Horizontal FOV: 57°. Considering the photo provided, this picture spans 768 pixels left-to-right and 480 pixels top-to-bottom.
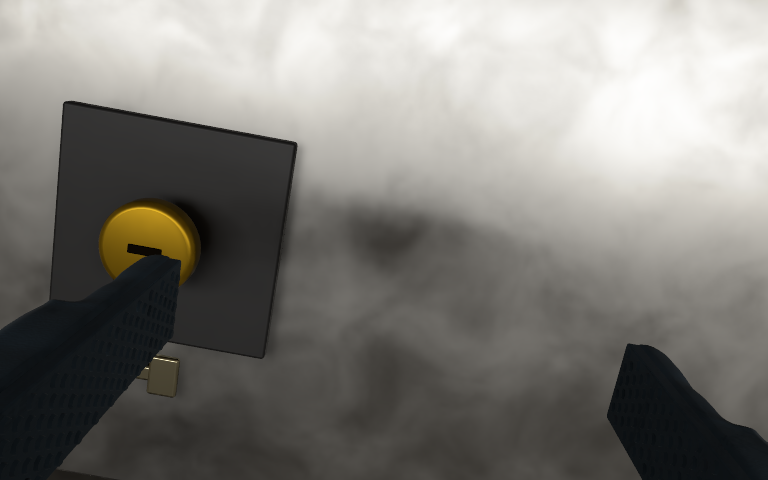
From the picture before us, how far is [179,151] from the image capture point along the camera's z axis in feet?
1.290

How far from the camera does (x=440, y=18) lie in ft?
1.252

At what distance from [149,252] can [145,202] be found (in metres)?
0.026

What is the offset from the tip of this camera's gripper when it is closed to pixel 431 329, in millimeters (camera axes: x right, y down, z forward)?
(24, 24, 217)

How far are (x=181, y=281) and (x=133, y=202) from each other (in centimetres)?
4.8

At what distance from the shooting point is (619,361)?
424 millimetres

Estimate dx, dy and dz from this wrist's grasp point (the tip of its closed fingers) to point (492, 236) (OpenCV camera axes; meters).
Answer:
(0.058, -0.031, 0.202)

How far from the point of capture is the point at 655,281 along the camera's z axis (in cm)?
41.1

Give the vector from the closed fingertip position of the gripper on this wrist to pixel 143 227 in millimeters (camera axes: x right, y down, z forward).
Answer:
(-129, -35, 162)

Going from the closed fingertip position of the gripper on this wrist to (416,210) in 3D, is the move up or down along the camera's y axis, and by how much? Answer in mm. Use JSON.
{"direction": "up", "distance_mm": 46}

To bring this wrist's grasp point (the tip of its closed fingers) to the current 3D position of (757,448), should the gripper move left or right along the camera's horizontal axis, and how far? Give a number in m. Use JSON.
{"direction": "right", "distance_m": 0.074}

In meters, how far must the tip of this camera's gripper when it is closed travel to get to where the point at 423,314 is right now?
0.216

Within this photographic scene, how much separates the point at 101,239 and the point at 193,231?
0.156ft

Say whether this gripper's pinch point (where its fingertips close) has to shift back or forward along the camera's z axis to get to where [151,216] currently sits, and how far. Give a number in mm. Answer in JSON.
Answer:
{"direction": "forward", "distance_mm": 161}

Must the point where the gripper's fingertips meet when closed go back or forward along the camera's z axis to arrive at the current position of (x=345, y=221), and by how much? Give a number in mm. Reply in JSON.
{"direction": "forward", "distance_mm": 203}

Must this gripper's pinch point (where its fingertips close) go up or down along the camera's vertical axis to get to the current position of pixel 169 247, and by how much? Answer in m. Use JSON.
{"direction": "up", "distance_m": 0.025}

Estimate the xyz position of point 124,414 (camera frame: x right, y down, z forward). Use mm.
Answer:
(-162, 109, 443)

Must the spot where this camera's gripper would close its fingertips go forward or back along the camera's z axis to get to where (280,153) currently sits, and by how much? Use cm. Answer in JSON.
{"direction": "forward", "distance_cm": 18.5}

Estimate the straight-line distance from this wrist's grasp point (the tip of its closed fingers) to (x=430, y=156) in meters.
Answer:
0.208

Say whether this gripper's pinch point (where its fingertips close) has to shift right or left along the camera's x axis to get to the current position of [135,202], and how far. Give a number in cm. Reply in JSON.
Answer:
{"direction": "left", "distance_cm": 13.3}
